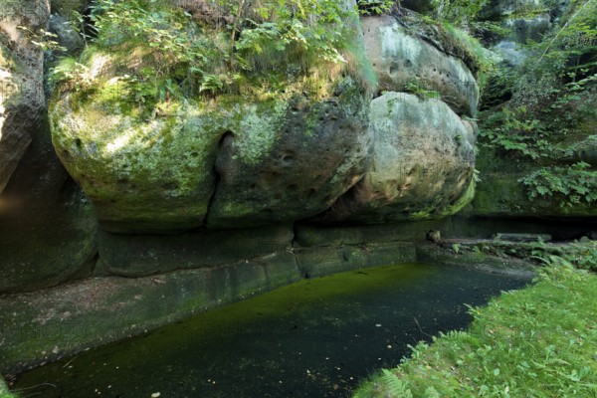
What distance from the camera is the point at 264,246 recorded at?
6.50 m

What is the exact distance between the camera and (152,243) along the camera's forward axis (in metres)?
5.10

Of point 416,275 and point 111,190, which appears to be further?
point 416,275

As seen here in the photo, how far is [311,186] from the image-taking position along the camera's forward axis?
5445 mm

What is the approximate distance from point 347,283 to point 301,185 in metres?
2.67

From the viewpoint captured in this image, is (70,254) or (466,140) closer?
(70,254)

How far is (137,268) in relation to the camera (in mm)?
4914

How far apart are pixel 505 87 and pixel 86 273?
14.0 m

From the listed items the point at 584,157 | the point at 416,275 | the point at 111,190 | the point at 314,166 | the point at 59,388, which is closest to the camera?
the point at 59,388

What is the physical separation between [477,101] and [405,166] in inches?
185

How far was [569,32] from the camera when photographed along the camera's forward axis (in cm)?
996

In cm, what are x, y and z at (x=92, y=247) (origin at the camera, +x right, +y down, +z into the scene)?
(-302, 71, 462)

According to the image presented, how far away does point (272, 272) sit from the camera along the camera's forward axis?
6371 millimetres

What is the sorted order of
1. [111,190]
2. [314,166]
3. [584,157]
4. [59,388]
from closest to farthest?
[59,388] < [111,190] < [314,166] < [584,157]

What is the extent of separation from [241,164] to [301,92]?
137 cm

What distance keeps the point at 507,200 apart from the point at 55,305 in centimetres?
1093

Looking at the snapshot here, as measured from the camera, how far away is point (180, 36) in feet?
13.0

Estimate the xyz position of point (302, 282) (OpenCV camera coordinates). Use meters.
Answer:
(0.10, 1.77, 6.73)

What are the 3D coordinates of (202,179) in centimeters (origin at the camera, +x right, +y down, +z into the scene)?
(-134, -27, 442)

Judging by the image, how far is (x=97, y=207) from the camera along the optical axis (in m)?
4.30

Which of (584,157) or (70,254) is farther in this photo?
(584,157)

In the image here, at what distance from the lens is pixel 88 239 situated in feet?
15.0

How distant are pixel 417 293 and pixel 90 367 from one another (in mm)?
5390
